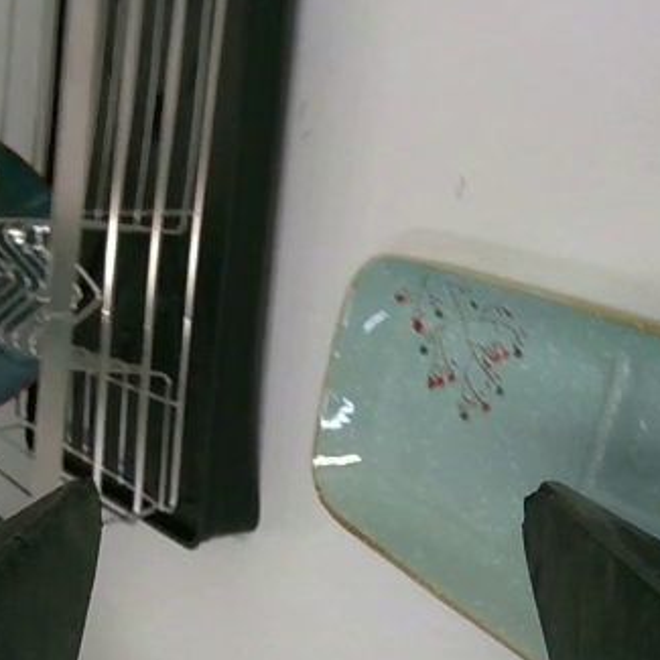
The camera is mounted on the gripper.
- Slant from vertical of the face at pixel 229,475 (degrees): 15
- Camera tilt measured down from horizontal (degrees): 40
